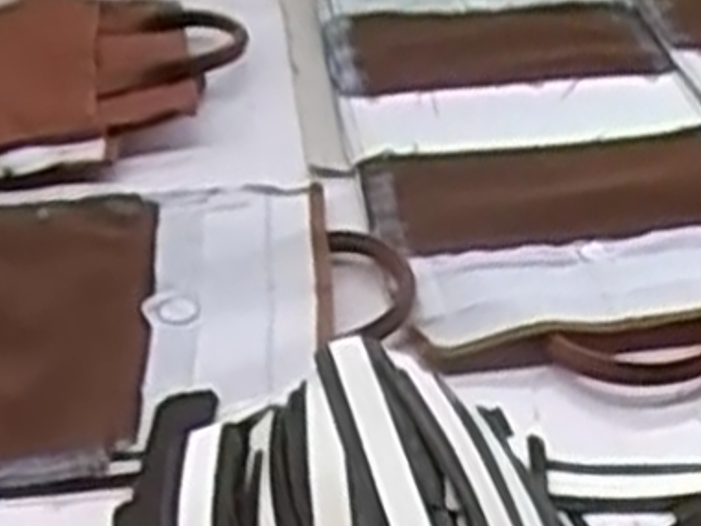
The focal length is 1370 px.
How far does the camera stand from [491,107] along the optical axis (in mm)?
911

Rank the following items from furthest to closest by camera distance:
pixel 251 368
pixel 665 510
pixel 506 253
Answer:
pixel 506 253 → pixel 251 368 → pixel 665 510

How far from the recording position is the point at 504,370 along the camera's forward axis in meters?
0.700

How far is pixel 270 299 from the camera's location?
738 mm

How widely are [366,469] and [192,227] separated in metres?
0.280

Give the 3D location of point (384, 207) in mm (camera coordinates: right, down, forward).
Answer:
(20, -33, 821)

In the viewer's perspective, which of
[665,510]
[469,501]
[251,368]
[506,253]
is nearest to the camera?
[469,501]

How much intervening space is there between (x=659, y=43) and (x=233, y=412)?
0.495m

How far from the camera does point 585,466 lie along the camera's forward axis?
63.8 centimetres

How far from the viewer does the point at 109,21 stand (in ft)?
3.135

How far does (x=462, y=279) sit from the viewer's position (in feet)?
2.471

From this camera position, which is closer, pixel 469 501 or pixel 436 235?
pixel 469 501

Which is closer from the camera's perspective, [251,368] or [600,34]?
[251,368]

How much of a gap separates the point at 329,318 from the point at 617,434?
0.163m

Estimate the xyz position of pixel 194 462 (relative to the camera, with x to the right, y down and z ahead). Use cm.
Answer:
(-7.0, 9.0, 63.5)

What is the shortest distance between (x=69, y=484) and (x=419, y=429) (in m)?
0.167

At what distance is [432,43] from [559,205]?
0.773 feet

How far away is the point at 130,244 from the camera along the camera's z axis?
2.588 feet

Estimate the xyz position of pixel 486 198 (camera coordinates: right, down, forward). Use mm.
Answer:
(82, -39, 829)

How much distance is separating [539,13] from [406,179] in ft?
0.797

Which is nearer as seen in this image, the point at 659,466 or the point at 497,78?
the point at 659,466

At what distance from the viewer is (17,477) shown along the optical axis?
2.125 ft

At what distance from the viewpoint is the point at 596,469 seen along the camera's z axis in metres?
0.636
